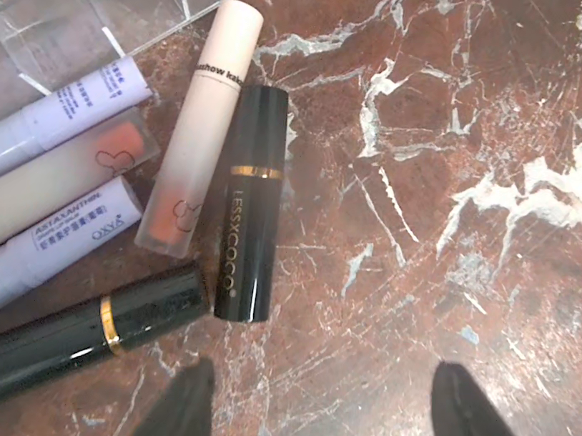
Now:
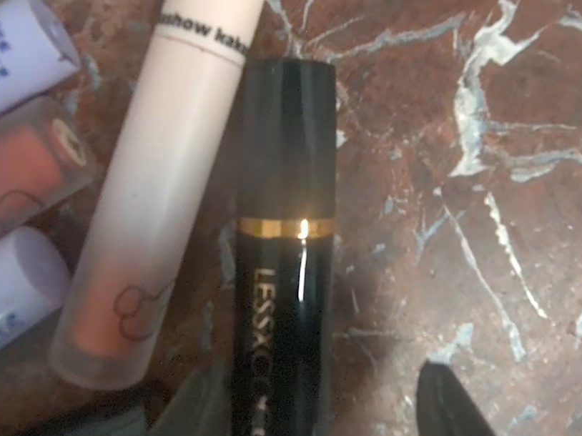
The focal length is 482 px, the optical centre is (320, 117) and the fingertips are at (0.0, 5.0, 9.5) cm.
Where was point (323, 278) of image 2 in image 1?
[275, 201]
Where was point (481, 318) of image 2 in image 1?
[378, 240]
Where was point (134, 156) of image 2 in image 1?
[183, 136]
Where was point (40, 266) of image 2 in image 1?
[132, 195]
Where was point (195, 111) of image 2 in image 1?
[216, 114]
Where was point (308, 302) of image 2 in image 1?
[270, 211]
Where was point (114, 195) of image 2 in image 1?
[172, 155]
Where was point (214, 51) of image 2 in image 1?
[226, 83]
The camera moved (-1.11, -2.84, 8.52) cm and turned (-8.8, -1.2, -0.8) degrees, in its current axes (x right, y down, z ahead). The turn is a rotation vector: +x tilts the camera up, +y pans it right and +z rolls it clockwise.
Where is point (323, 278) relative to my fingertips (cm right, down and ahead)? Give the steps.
In image 1: (275, 201)
Lens distortion: small
With the camera's turn undone = (275, 201) rotated by (8.8, 1.2, 0.8) degrees = (285, 126)
Disparity in y = 126 − 278 = -152 px
Pixels from centre = 126 − 117 = 9 px
Depth = (focal length × move down − pixels from centre × move ahead) / disparity = (482 × (-2.84) − 9 × 8.52) / (-152) = (-1368.88 − 76.68) / (-152) = -1445.56 / (-152) = 9.5 cm
Right of the camera ≈ 0.1 cm
Down from the camera ≈ 3.0 cm
Offset = (right, down, depth) − fingertips = (0.1, 3.0, 9.5) − (0.0, 5.0, 9.5) = (0.1, -2.0, 0.0) cm
Between the fingers? no
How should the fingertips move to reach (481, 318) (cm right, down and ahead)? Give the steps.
In image 1: (378, 240)
Lens distortion: small
With the camera's turn undone = (378, 240) rotated by (8.8, 1.2, 0.8) degrees = (385, 165)
Disparity in y = 165 − 318 = -153 px
Pixels from centre = 165 − 117 = 48 px
Depth = (focal length × move down − pixels from centre × move ahead) / disparity = (482 × (-2.84) − 48 × 8.52) / (-153) = (-1368.88 − 408.96) / (-153) = -1777.84 / (-153) = 11.6 cm
Right of the camera ≈ 3.9 cm
Down from the camera ≈ 4.5 cm
Offset = (right, down, depth) − fingertips = (3.9, 4.5, 11.6) − (0.0, 5.0, 9.5) = (3.9, -0.5, 2.1) cm
Between the fingers? no
